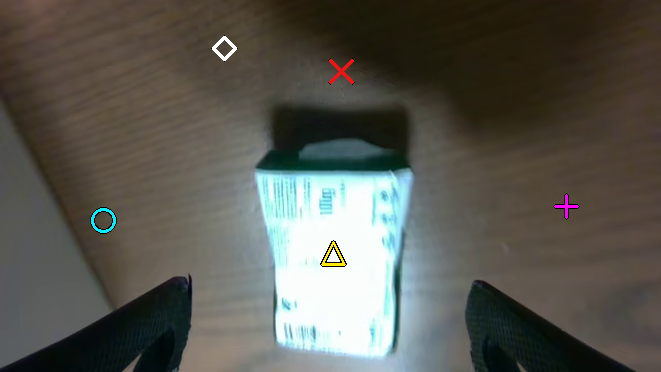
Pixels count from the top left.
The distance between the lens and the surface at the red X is 126 millimetres.
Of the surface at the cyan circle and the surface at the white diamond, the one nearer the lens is the surface at the white diamond.
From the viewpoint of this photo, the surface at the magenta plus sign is 138 millimetres away.
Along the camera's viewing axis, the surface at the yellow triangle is 124 millimetres out.
